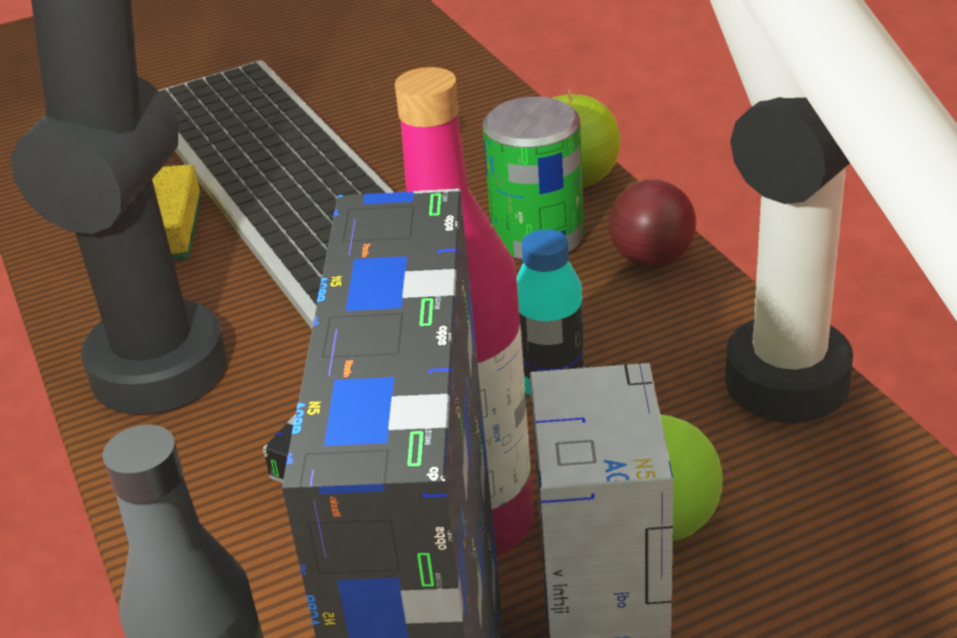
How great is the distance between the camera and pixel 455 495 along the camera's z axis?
500 mm

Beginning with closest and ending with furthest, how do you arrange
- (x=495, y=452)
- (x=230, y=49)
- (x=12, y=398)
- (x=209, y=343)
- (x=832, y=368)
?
(x=495, y=452)
(x=832, y=368)
(x=209, y=343)
(x=230, y=49)
(x=12, y=398)

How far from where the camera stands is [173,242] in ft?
3.569

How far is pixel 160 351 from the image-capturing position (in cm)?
93.8

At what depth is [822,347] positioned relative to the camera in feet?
2.877

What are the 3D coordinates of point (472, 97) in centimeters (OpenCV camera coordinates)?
(-0.6, -21.2, 128.7)

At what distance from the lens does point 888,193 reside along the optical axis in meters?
0.599

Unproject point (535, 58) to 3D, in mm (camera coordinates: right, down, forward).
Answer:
(117, -531, 2747)

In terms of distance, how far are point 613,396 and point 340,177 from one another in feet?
1.791

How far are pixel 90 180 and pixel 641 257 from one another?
40.7cm

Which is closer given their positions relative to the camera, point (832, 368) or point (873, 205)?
point (832, 368)

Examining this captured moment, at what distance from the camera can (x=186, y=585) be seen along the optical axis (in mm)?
591

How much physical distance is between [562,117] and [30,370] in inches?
50.56

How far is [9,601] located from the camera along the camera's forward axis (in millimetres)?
1667

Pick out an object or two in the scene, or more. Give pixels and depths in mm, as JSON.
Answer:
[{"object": "bottle", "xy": [549, 306], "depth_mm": 877}, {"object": "box", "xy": [603, 502], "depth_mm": 623}]

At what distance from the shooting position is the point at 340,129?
4.122 ft

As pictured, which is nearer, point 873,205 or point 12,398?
point 12,398

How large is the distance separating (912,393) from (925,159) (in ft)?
4.376
